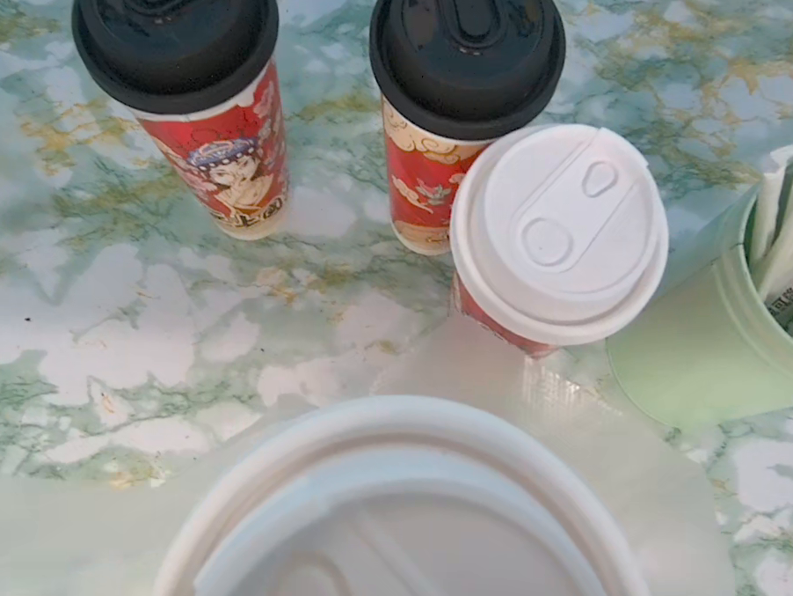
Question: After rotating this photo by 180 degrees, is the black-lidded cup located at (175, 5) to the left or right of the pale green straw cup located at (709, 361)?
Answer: right

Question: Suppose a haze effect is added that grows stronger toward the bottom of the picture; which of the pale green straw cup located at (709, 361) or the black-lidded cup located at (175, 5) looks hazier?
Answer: the pale green straw cup

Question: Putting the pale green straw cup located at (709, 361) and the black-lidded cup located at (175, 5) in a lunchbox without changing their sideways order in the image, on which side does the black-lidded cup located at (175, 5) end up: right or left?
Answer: left

